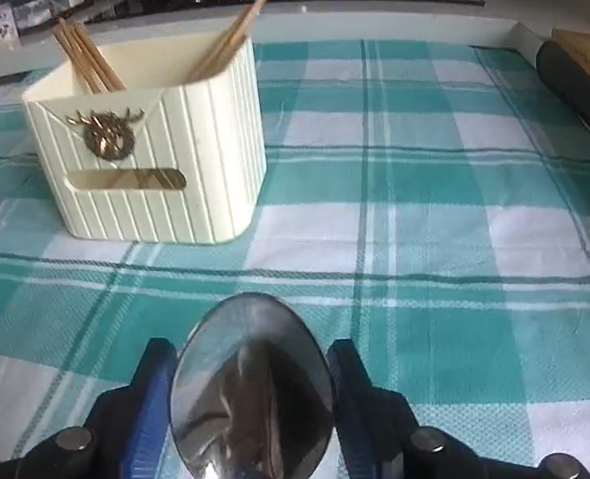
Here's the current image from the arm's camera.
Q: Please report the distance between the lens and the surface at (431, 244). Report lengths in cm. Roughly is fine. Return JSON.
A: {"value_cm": 33}
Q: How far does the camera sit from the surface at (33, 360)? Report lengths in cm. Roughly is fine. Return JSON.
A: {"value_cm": 26}
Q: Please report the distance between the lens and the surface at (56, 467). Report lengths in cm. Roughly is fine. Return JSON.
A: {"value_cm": 6}
